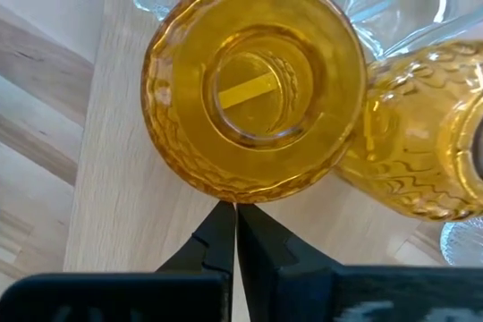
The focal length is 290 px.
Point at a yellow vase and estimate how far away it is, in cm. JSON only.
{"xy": [414, 160], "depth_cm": 8.2}
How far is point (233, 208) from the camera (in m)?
0.093
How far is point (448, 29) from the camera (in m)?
0.154
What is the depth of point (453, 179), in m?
0.077
